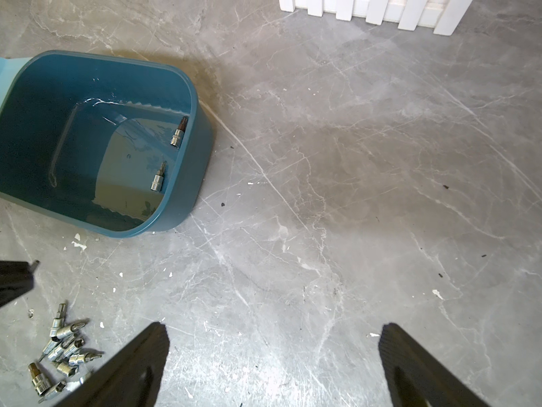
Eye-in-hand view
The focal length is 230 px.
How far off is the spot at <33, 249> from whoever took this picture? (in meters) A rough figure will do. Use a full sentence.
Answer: The image puts the spot at <33, 249> at a depth of 0.30 m.
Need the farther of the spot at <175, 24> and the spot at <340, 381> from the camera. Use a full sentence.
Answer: Of the spot at <175, 24> and the spot at <340, 381>, the more remote from the camera is the spot at <175, 24>.
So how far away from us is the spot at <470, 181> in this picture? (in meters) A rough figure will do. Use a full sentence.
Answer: In this image, the depth of the spot at <470, 181> is roughly 0.23 m.
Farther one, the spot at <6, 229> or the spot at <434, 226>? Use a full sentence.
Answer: Measured from the camera, the farther of the spot at <6, 229> and the spot at <434, 226> is the spot at <6, 229>.
